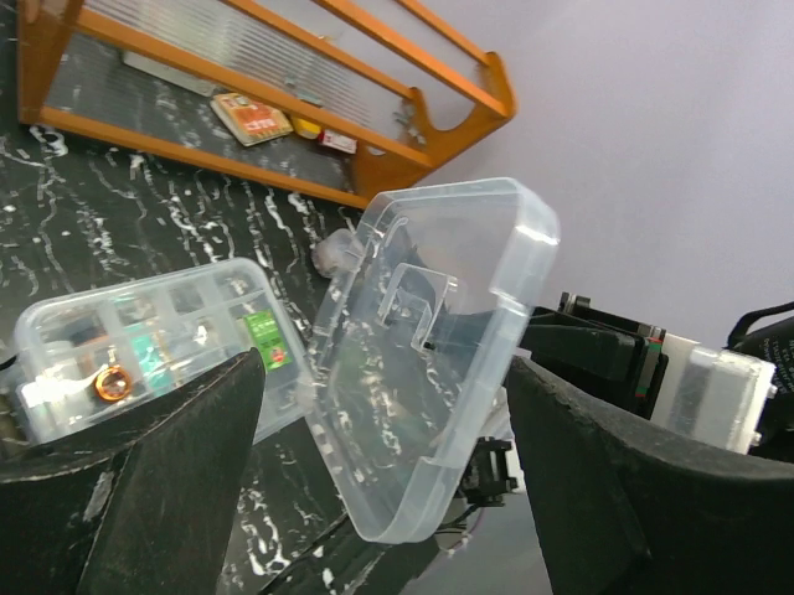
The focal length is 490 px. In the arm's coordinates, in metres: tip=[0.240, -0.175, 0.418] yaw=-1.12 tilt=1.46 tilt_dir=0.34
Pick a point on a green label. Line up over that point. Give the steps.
Green label: pixel (263, 329)
Where the gripper would land: (31, 502)
Offset right in the image ≈ 0.109 m
Offset up in the image ≈ 0.153 m
Image right, in the arm's axes = (cos(yaw), sin(yaw)) = (cos(-1.12), sin(-1.12)) = (0.436, -0.900)
Image up, in the arm's axes = (-sin(yaw), cos(yaw)) = (0.900, 0.436)
Move = offset right * image right + offset up * image up = 0.109 * (0.436, -0.900) + 0.153 * (0.900, 0.436) = (0.185, -0.031) m
Target = tip + move = (0.240, -0.175) + (0.185, -0.031) = (0.425, -0.206) m
Length of the move = sqrt(0.185^2 + (-0.031)^2) = 0.188 m
Lined up before moving (within 0.02 m)? 0.188 >= 0.02, so no
